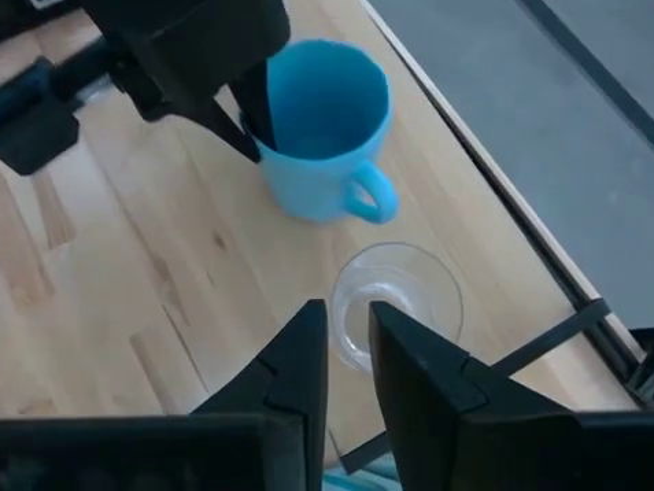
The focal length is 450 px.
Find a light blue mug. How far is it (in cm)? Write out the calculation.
Pixel: (328, 88)
Endpoints: (317, 39), (329, 220)
Size in the image = √((329 − 317)² + (220 − 39)²) = 181 px
Actual size ≈ 11.2 cm
Depth = focal length × actual size / size in the image = 450 × 11.2 / 181 = 27.8 cm
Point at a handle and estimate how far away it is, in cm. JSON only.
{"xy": [377, 211], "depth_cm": 26.2}
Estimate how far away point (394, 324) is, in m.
0.092
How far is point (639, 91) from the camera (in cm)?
142.2
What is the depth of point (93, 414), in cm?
43.2
